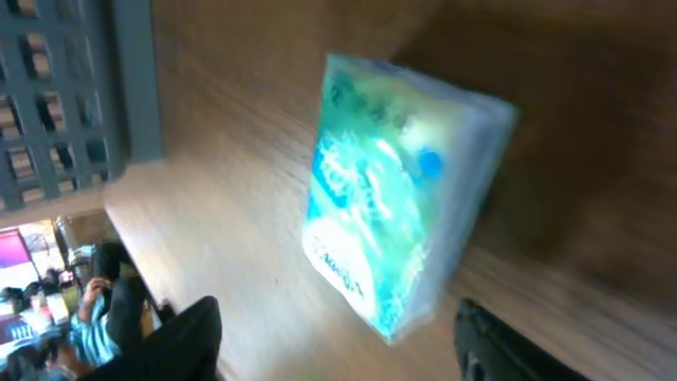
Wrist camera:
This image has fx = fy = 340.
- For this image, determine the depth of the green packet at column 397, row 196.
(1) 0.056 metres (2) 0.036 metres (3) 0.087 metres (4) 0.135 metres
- (3)
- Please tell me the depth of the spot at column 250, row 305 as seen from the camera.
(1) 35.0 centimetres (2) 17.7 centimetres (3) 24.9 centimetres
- (3)
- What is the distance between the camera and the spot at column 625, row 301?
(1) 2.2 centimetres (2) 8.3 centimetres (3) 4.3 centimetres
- (2)
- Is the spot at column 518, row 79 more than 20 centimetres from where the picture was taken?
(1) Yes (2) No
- (2)
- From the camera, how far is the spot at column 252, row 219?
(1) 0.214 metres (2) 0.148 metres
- (1)
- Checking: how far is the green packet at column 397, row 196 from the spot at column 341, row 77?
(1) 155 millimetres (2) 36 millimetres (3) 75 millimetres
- (2)
